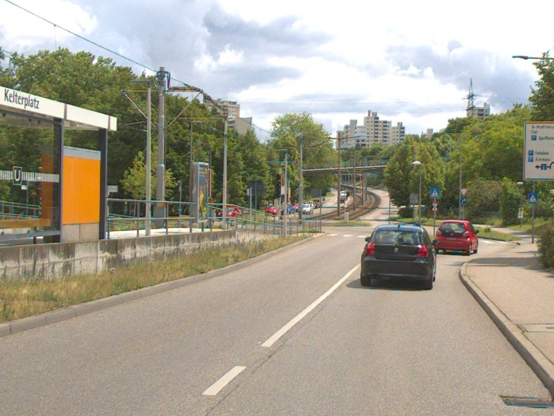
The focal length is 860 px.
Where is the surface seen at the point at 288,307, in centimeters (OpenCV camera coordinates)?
(21, 166, 1494)

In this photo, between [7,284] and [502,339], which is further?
[7,284]

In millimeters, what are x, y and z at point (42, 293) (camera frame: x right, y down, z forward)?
(-3714, 1292, 13906)

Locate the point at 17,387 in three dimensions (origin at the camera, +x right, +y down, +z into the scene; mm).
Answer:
(-2278, 1507, 7727)

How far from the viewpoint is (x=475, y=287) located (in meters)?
19.2

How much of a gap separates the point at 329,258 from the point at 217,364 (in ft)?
70.1

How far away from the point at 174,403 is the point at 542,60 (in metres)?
27.8

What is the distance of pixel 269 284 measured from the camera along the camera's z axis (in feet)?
65.1

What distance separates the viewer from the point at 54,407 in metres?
6.89

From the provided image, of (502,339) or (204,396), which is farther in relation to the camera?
(502,339)

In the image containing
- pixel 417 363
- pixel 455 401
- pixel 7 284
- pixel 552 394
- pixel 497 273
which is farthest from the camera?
pixel 497 273

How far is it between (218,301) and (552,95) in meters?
20.4

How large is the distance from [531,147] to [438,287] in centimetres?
1030

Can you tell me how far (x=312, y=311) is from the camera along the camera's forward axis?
48.0 ft

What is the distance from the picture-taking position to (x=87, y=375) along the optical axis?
833 cm

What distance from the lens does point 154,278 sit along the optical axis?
58.1ft

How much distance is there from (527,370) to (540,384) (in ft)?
2.41

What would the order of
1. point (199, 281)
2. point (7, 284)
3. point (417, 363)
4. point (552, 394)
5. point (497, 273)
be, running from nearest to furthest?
1. point (552, 394)
2. point (417, 363)
3. point (7, 284)
4. point (199, 281)
5. point (497, 273)

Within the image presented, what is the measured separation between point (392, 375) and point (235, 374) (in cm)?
159

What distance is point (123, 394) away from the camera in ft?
24.6

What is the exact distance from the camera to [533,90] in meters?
33.2

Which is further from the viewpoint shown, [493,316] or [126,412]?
[493,316]

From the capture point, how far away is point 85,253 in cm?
1869
